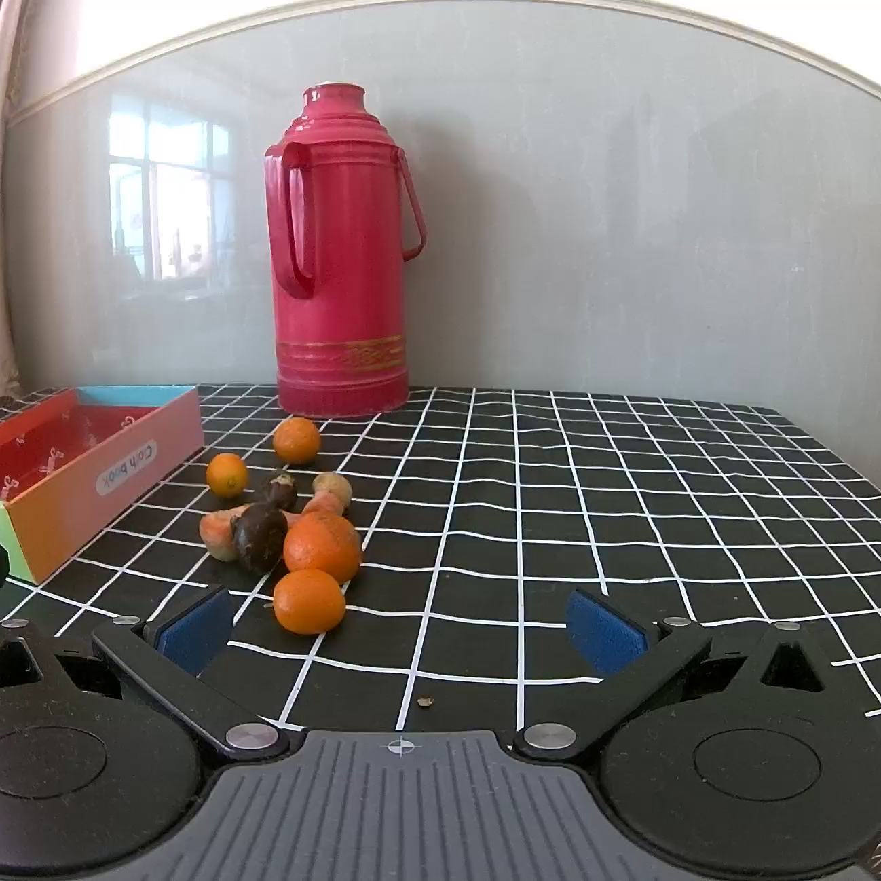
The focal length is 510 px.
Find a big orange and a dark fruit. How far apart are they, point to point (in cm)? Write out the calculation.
Big orange: at (324, 542), depth: about 25.3 cm
Dark fruit: at (260, 530), depth: about 26.3 cm
Offset in the image plane: about 3.7 cm
Depth offset = 26.3 - 25.3 = 1.0 cm
Total distance = sqrt(offset in the image plane^2 + depth offset^2) = sqrt(3.7^2 + 1.0^2) = 3.8 cm
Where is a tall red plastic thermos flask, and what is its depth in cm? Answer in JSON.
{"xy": [335, 168], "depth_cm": 42.1}
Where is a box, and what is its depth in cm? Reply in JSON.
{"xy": [45, 493], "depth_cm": 25.7}
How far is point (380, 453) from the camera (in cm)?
43.1
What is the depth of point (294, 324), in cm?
49.9
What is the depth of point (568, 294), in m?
0.56
